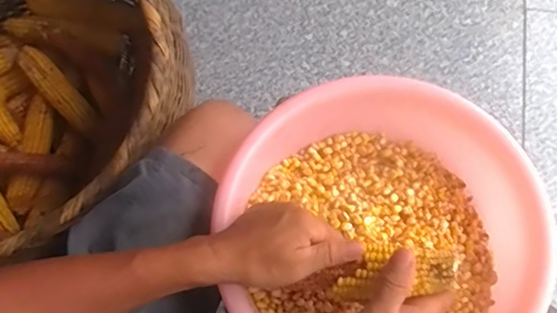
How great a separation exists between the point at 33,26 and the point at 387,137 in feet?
1.994

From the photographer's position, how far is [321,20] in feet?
3.524

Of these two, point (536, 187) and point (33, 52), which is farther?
point (33, 52)

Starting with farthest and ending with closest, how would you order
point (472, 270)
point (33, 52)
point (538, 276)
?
1. point (33, 52)
2. point (472, 270)
3. point (538, 276)

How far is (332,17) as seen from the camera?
107.9 centimetres

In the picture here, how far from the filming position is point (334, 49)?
3.464 ft

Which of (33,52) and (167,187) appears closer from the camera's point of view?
(167,187)

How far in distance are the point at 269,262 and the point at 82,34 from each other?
592 mm

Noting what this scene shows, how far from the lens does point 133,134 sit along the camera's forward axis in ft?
1.990

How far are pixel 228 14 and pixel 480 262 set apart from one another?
2.420ft

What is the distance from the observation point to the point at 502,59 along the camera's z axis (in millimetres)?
1042

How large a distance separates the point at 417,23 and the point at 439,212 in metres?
0.621

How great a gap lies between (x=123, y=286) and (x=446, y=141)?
14.62 inches

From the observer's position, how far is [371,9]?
1.080 m

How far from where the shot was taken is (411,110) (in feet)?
1.863

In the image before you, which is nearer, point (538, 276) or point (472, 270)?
point (538, 276)

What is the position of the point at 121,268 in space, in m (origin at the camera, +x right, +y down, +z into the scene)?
(-0.129, 0.093, 0.421)

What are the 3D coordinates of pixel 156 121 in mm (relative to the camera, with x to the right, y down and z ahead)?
(-144, -39, 624)

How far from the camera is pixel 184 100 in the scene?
67.7 centimetres

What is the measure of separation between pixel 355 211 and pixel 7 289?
1.053ft

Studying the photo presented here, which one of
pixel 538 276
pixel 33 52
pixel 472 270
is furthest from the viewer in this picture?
pixel 33 52

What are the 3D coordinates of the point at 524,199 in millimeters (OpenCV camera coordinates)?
(247, 44, 518)

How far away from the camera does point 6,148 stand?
2.740 ft
